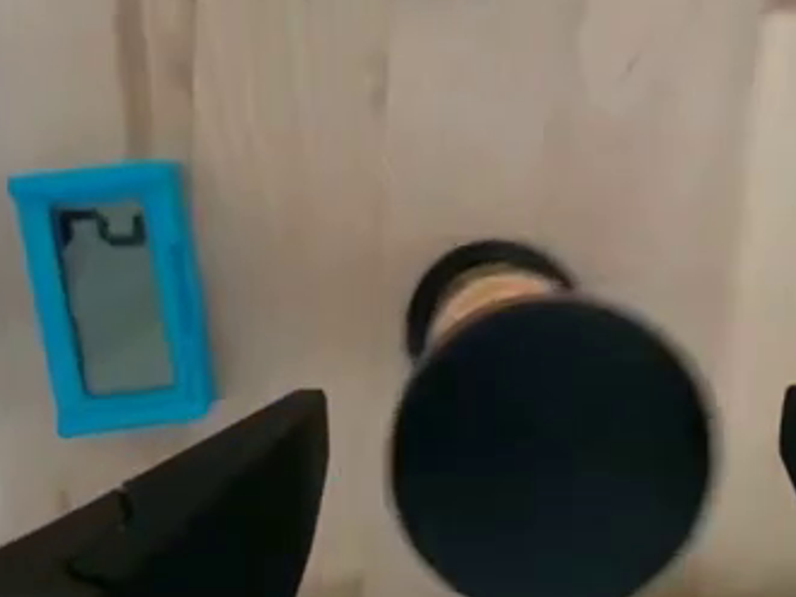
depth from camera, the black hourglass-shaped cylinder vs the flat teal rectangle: closer
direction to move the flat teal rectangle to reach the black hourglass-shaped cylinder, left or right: right
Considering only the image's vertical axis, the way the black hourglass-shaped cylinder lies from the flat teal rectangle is down.
